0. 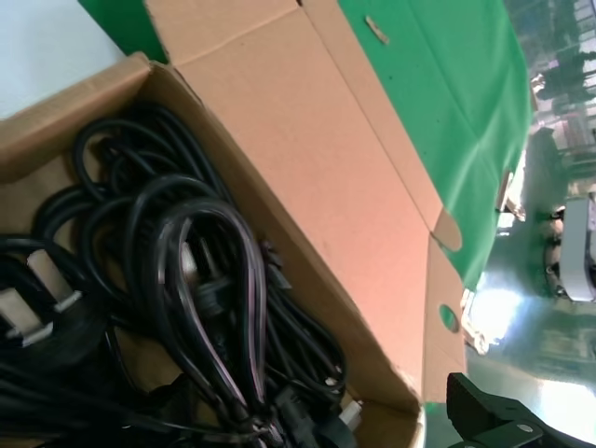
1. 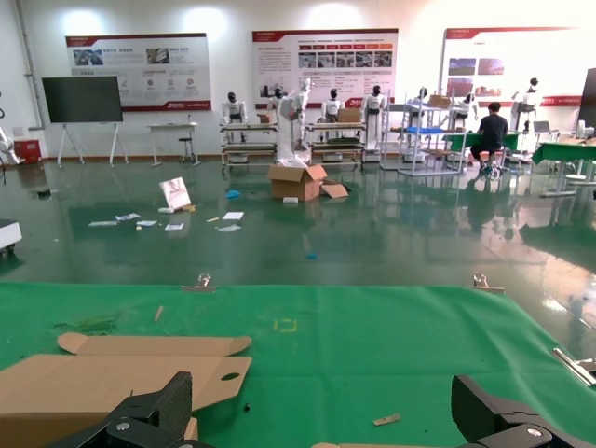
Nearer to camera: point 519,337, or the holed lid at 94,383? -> The holed lid at 94,383 sits closer.
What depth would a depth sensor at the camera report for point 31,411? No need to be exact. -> It's roughly 39 cm from the lens.
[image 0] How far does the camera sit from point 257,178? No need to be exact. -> Depth: 16 cm.
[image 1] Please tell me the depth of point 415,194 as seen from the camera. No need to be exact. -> Somewhere near 514 cm.
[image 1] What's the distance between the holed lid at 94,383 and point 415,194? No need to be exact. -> Somewhere around 510 cm.
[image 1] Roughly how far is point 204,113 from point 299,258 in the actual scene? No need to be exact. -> Somewhere around 476 cm.
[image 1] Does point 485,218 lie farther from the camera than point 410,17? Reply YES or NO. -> NO.
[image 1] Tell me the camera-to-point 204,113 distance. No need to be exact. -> I'd say 681 cm.
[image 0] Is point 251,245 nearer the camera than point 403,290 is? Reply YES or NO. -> YES.
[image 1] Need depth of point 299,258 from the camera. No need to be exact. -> It's roughly 309 cm from the lens.
